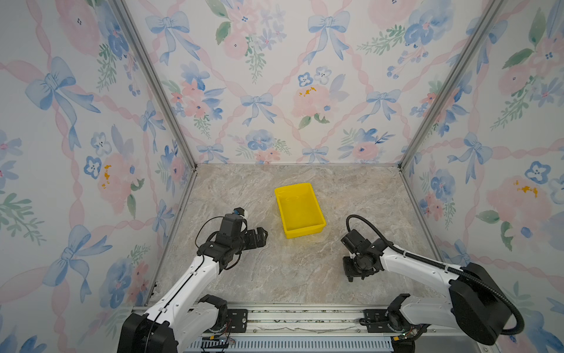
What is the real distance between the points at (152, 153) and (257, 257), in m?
0.611
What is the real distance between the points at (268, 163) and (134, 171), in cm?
65.0
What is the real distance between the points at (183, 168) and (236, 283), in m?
0.681
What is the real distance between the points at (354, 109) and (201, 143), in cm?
78.2
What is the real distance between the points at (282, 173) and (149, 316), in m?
0.865
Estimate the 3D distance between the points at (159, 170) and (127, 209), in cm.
26.5
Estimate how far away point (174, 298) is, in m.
0.458
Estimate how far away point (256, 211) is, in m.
1.040
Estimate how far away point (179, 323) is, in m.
0.447
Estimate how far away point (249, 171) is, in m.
1.203
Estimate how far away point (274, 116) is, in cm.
103.5
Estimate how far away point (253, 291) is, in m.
0.819
